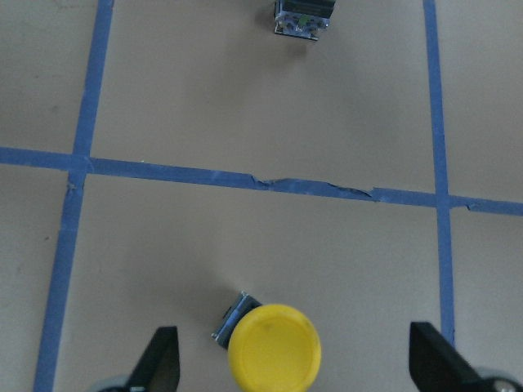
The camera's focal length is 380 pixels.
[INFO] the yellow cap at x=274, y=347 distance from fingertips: 1.1 cm
